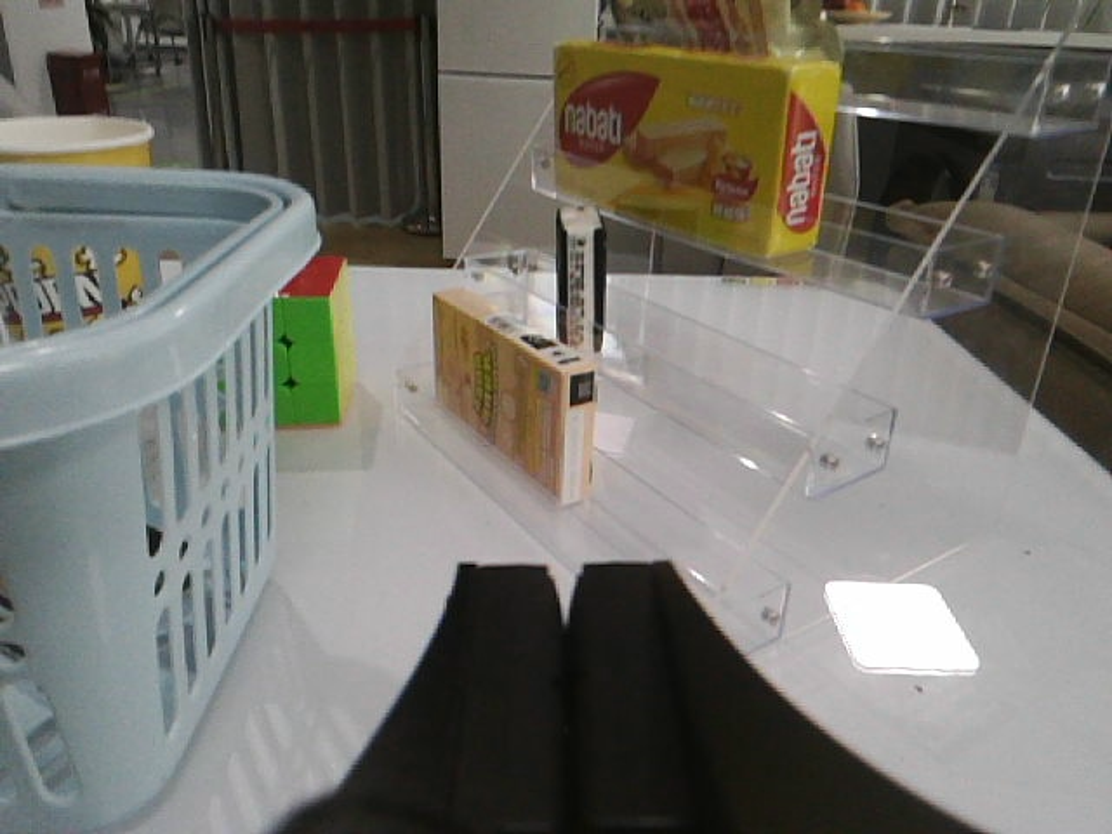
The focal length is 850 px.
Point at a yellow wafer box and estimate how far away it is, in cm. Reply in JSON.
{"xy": [704, 146], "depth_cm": 45.7}
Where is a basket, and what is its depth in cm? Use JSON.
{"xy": [106, 647], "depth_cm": 26.0}
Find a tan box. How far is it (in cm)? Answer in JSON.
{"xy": [518, 386], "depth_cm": 49.4}
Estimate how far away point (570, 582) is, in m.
0.43
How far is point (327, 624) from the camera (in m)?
0.40
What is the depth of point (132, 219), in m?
0.38
